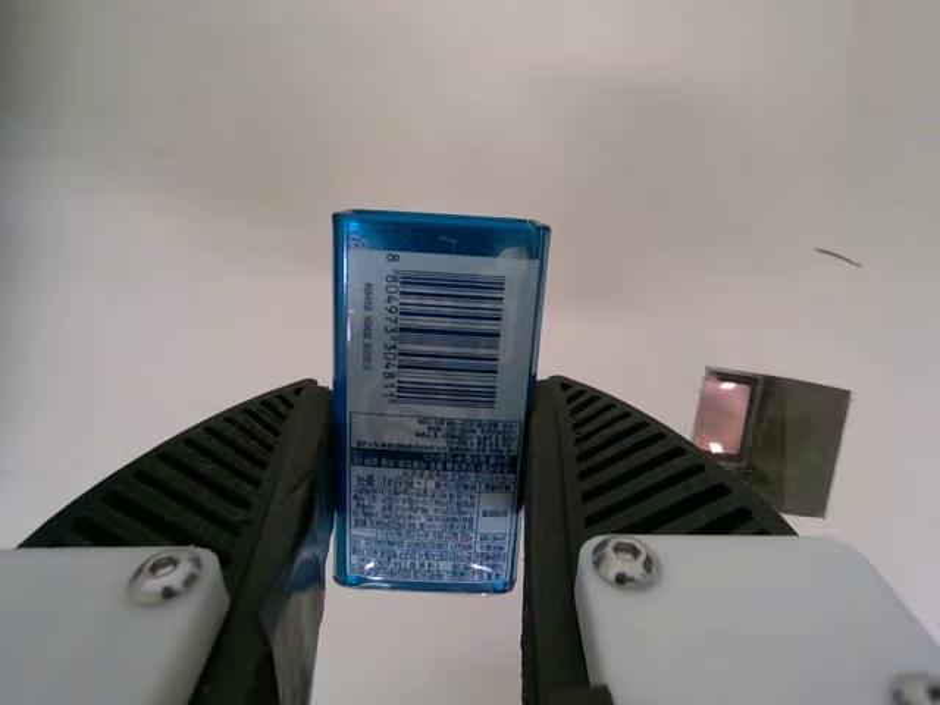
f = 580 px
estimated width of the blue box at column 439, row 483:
38 millimetres
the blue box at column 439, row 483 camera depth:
117 millimetres
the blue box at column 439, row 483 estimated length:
78 millimetres
